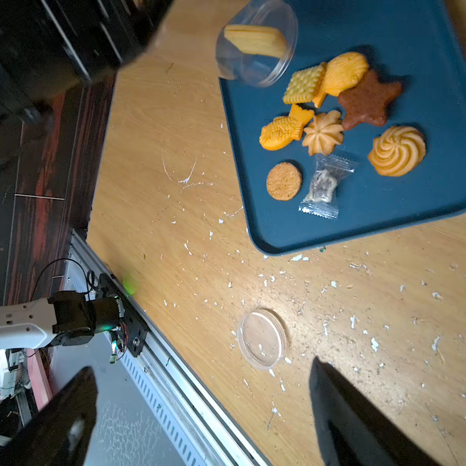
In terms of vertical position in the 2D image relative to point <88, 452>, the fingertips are further up.
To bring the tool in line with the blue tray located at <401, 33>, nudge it right.
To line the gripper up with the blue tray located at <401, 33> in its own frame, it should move 180 mm right and 132 mm up.
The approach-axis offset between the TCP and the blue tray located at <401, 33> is 225 mm.
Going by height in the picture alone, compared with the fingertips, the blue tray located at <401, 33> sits higher.
